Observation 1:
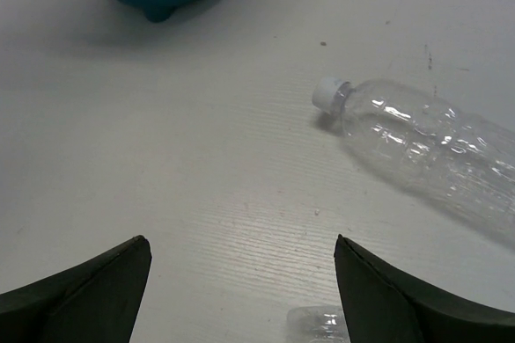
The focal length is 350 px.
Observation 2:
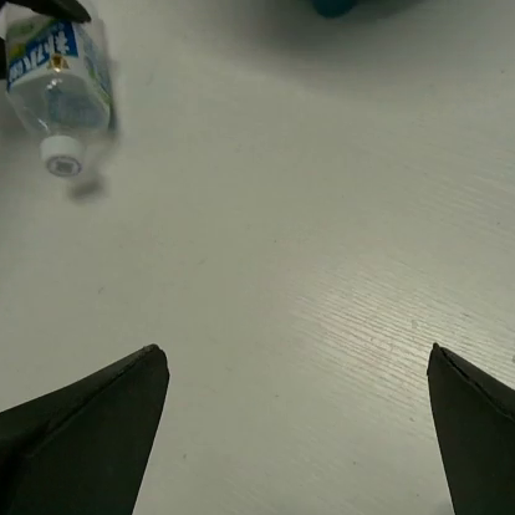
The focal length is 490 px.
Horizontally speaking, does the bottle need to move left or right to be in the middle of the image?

Right.

